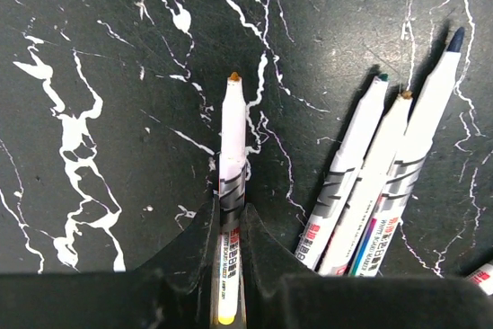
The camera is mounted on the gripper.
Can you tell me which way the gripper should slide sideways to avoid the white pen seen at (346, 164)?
Left
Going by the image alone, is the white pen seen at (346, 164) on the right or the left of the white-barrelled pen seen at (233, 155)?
Right
